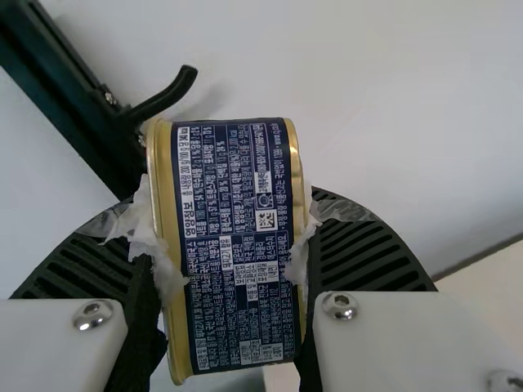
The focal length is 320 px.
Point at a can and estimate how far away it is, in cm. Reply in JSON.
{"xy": [225, 179], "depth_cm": 9.9}
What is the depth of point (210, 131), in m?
0.099
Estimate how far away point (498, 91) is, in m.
0.362
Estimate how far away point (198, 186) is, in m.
0.098
